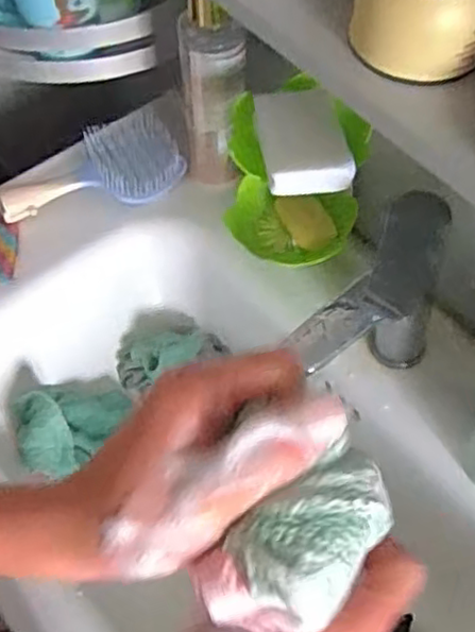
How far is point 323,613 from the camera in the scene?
9.74 inches

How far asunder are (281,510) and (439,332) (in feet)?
1.339

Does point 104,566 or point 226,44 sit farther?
point 226,44

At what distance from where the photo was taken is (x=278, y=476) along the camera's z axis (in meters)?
0.250

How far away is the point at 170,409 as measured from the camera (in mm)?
262

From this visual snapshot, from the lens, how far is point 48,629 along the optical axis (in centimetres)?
48.8

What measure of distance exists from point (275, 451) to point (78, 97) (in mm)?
746

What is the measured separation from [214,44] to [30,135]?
0.359 meters

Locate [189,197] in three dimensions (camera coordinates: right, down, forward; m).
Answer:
(-0.049, -0.114, 0.753)

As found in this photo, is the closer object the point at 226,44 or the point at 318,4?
the point at 318,4

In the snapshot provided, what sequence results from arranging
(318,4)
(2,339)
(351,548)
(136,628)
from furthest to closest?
(2,339) → (136,628) → (318,4) → (351,548)

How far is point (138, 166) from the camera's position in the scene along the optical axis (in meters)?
0.746

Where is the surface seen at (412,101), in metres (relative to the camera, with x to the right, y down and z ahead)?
(0.100, -0.118, 0.436)

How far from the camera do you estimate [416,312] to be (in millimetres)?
621

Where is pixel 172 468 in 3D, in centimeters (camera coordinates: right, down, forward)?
(-2.4, 5.7, 25.5)

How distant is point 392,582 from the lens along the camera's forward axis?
291 millimetres

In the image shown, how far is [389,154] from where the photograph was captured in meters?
0.640

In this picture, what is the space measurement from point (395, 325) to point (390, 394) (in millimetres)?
62

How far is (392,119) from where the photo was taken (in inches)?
17.03

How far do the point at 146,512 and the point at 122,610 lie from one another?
0.398 m

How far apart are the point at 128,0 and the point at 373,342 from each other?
0.414 m

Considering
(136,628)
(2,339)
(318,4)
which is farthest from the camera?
(2,339)
